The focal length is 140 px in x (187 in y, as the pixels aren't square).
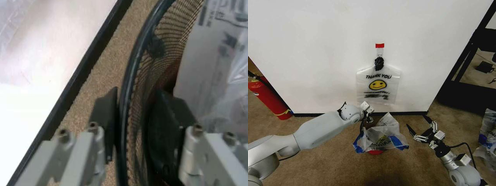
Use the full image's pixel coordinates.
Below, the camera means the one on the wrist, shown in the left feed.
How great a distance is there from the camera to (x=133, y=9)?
39.6cm

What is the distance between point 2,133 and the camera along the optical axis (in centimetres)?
25.0

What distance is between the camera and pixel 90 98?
15.00 inches

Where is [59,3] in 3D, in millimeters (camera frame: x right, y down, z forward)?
(-100, -105, 224)

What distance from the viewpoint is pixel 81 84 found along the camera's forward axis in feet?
1.255

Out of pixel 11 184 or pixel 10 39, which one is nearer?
pixel 10 39

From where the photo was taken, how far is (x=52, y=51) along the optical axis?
256mm

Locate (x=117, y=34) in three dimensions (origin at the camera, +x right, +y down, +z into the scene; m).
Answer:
(-0.018, -0.121, 0.394)

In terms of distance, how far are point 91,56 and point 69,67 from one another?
0.066 m

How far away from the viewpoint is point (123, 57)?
385 mm

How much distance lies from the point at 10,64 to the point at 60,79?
0.108 metres

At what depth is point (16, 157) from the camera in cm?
30.4

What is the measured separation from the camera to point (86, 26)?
29.5cm

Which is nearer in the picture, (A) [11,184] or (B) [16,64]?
(B) [16,64]

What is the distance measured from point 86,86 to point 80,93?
2.2 cm

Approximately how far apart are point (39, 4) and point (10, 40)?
0.175 feet

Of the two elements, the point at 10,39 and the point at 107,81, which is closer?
the point at 10,39
